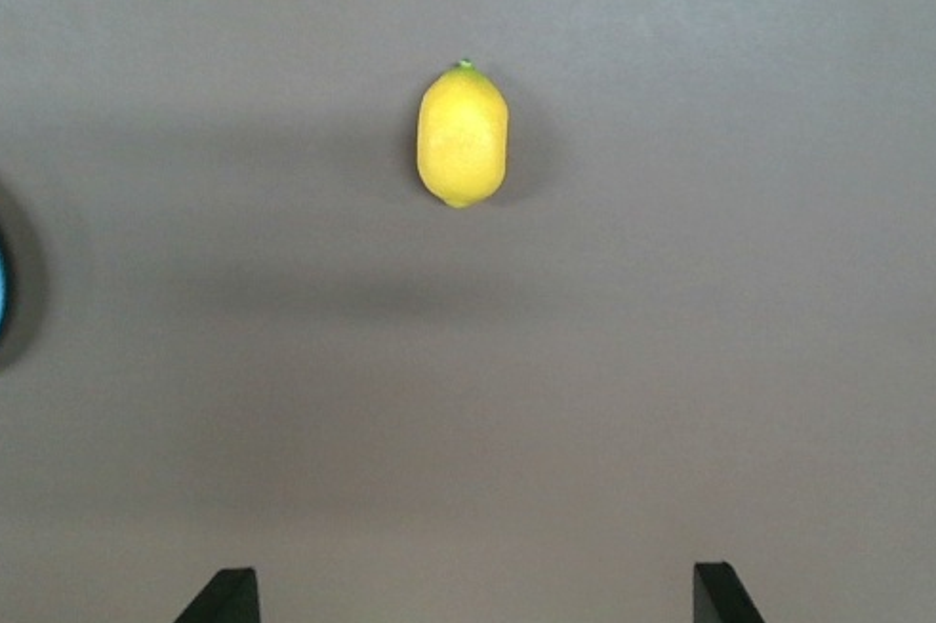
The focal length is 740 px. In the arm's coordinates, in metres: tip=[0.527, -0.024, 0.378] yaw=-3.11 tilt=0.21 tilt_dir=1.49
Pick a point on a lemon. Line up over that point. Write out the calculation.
Lemon: at (466, 113)
Going straight down, the gripper lands at: (518, 218)
Offset right in the image ≈ -0.030 m
Offset up in the image ≈ 0.078 m
Image right, in the arm's axes = (cos(yaw), sin(yaw)) = (cos(-3.11), sin(-3.11)) = (-1.000, -0.032)
Image up, in the arm's axes = (-sin(yaw), cos(yaw)) = (0.032, -1.000)
Move = offset right × image right + offset up × image up = -0.030 × (-1.000, -0.032) + 0.078 × (0.032, -1.000) = (0.032, -0.077) m
New position = tip + move = (0.527, -0.024) + (0.032, -0.077) = (0.559, -0.101) m
Distance to move = √(0.032² + (-0.077)²) = 0.083 m
Lined up to begin with (within 0.02 m)? 0.083 ≥ 0.02, so no
